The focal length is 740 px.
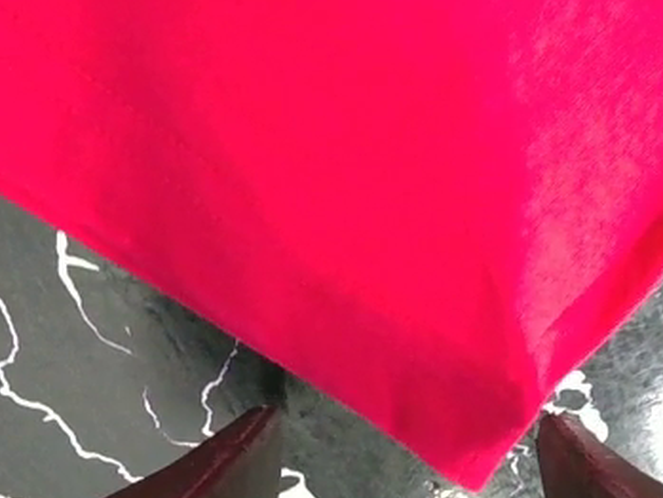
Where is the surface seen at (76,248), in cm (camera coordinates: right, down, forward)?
(-4.6, 0.0, 14.2)

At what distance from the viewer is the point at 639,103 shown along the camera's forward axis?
0.127 metres

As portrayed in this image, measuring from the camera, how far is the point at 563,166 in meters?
0.131

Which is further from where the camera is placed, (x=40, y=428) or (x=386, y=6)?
(x=40, y=428)

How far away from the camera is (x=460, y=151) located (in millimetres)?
130

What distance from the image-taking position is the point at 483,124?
12.8 centimetres

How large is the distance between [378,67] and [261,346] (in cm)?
5.7

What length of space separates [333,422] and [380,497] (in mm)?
24

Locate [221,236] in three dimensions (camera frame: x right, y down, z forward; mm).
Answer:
(-19, -2, 136)

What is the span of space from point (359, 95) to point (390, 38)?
0.010 meters

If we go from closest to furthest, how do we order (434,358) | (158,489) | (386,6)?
1. (158,489)
2. (386,6)
3. (434,358)

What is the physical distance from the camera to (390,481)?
0.164 m

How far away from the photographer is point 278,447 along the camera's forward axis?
144 millimetres

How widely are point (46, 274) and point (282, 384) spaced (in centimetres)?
4.9

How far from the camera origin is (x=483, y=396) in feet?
0.486

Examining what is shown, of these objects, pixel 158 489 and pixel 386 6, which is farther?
pixel 386 6

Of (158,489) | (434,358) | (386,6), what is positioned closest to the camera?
(158,489)

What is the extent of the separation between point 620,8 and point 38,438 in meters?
0.139

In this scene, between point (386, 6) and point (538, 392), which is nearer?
point (386, 6)

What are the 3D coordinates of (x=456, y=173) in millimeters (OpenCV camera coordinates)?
(22, -13, 131)

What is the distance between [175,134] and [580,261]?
7.7 cm

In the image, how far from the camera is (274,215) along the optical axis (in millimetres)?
134

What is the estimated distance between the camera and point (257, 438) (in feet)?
0.410
